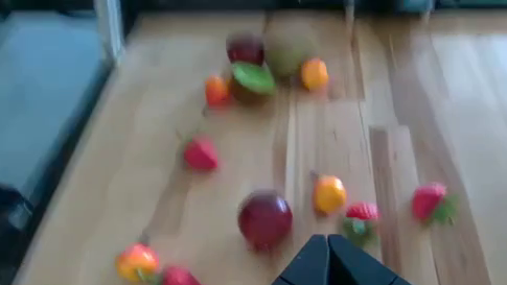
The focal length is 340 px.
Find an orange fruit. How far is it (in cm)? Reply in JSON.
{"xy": [315, 69], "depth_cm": 38.7}
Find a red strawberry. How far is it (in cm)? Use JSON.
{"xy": [201, 157], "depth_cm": 33.3}
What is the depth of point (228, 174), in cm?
34.3
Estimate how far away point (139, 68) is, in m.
0.434
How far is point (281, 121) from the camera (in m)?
0.379
